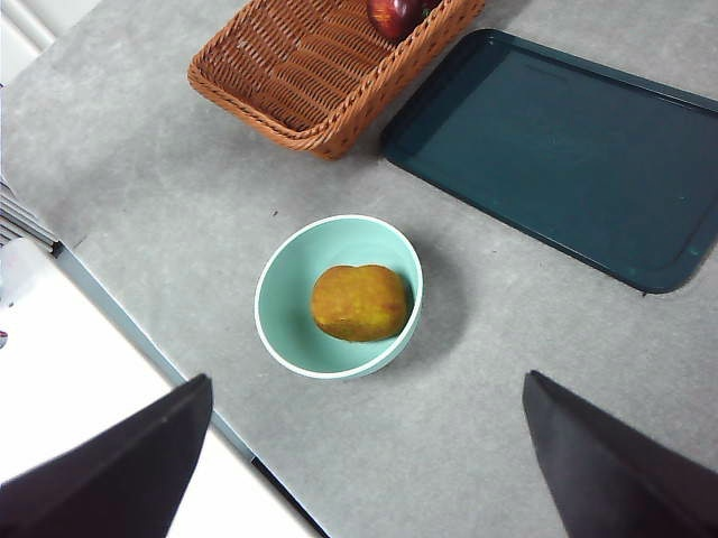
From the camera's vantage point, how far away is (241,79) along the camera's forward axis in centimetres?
50.7

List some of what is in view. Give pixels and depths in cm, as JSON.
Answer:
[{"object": "bowl", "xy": [281, 324], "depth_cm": 36.0}, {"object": "dark flat tray", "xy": [560, 152], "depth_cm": 39.8}]

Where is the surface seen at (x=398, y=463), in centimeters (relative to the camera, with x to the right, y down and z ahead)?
(2.0, 12.9, 33.3)

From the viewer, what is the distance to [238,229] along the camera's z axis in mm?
457

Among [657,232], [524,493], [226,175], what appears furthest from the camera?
[226,175]

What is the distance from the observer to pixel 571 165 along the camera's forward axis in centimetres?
39.1

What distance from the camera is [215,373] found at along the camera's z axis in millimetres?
399

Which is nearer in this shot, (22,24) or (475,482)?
(475,482)

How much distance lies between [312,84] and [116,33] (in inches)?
12.82

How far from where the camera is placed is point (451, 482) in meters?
0.320

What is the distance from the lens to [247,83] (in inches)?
20.10

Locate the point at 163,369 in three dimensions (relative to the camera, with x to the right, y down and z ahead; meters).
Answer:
(-0.168, 0.084, 0.418)

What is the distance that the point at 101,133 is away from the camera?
1.855ft

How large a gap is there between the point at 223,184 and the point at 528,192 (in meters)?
0.279

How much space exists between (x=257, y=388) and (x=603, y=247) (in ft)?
0.893

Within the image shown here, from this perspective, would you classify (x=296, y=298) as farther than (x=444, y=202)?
No

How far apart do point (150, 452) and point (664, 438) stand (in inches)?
12.02

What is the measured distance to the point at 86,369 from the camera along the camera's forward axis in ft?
1.407
